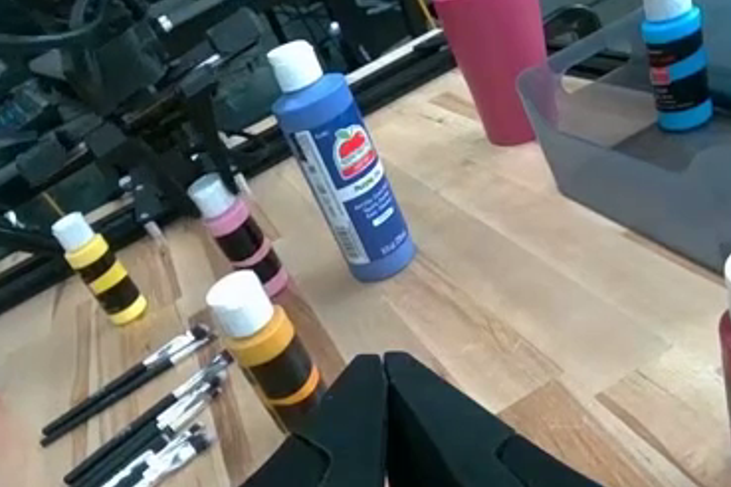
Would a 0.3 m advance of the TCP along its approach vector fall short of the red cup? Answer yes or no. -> yes
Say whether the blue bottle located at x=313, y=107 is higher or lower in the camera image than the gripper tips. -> higher
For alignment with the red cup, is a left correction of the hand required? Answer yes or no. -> no
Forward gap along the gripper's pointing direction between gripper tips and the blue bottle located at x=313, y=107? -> approx. 0.298 m
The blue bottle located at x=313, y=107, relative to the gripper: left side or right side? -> left
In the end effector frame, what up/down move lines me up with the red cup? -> up by 0.074 m
